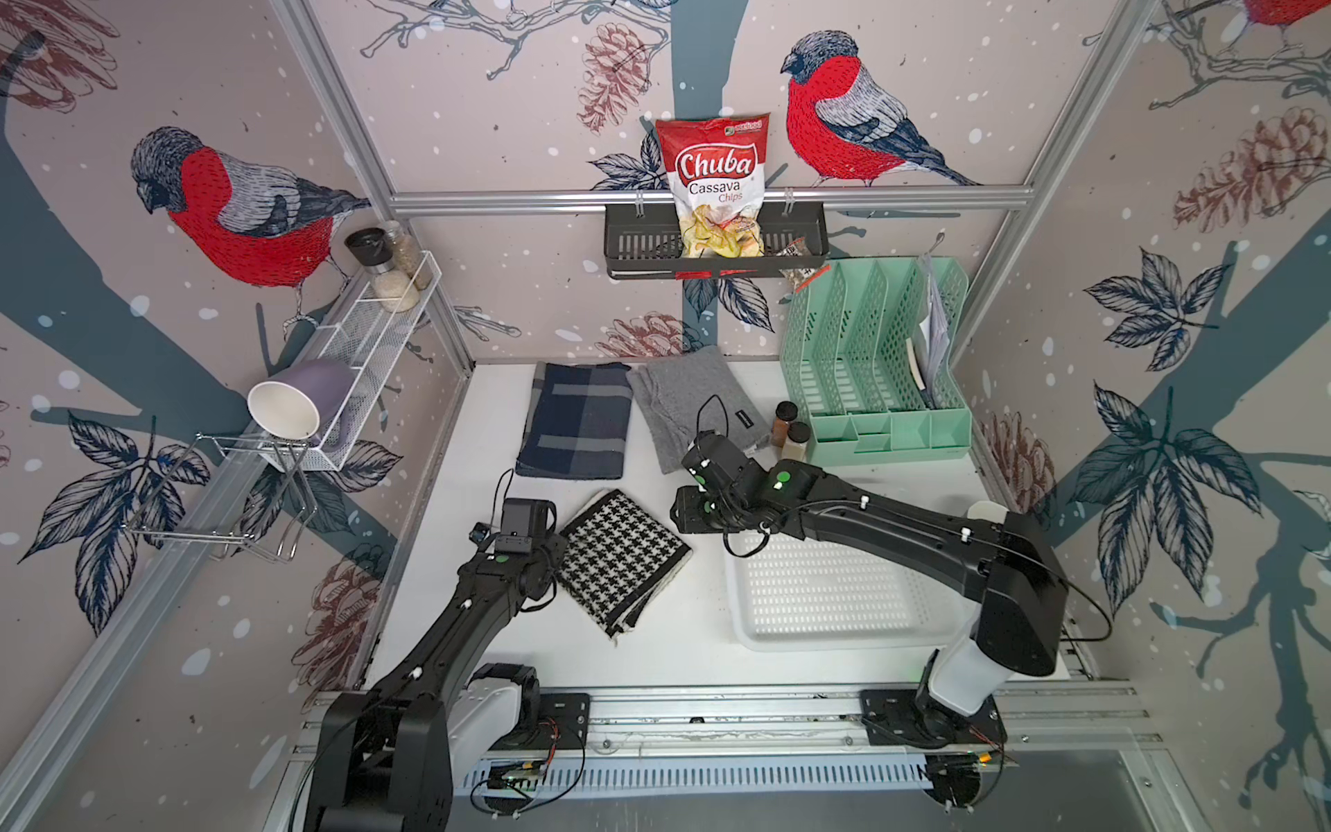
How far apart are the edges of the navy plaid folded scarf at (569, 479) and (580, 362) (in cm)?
30.3
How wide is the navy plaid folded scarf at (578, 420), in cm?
22.7
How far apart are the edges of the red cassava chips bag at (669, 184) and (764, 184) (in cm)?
16.2
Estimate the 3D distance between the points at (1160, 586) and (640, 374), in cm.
94.7
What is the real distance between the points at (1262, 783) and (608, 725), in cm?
82.3
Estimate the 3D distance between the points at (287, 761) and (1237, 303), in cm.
140.4
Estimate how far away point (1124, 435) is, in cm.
78.0
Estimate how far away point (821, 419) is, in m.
1.01
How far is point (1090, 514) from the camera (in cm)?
84.7
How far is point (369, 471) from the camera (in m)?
0.92
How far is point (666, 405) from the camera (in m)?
1.08
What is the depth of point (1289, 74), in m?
0.56
